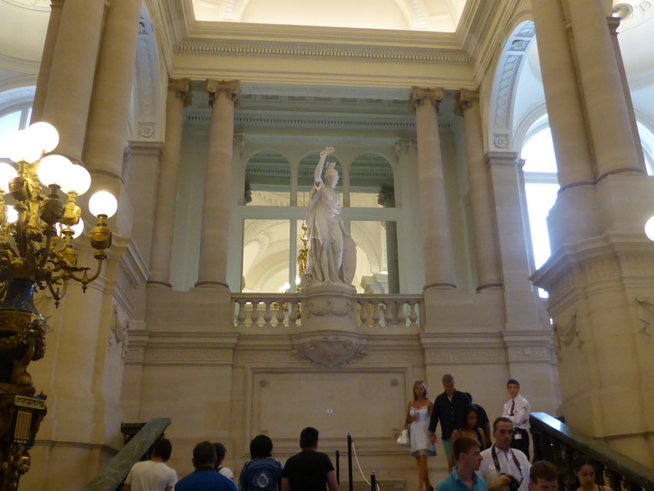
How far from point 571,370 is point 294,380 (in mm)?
6074

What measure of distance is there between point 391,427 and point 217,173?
6.28 metres

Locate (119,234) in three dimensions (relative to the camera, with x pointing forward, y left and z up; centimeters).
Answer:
(867, 251, 14)

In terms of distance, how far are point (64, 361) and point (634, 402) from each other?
20.2ft

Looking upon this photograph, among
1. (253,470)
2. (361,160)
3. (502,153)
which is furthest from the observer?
(361,160)

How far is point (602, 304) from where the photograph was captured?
320 inches

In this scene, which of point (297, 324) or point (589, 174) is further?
point (297, 324)

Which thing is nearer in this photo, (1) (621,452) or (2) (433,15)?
(1) (621,452)

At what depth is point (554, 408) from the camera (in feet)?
42.7

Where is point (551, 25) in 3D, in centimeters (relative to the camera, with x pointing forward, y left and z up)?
(1051, -340, 333)

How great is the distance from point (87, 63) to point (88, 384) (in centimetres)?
422

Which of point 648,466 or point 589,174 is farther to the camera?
point 589,174

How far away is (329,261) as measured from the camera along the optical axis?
1395 centimetres

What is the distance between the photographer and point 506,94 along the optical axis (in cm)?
1532

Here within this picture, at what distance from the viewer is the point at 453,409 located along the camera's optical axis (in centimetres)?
839

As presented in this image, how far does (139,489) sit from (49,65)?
7.00 meters

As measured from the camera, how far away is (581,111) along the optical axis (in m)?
9.85

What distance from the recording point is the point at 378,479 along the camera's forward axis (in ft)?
40.4

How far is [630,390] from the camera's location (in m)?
7.65

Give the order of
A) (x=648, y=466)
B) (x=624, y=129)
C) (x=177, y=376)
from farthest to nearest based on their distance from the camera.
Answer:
(x=177, y=376) > (x=624, y=129) > (x=648, y=466)

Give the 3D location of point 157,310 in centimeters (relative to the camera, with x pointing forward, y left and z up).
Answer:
(1355, 320, -124)

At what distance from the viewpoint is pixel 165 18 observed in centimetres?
1456

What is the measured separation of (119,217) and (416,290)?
9716 millimetres
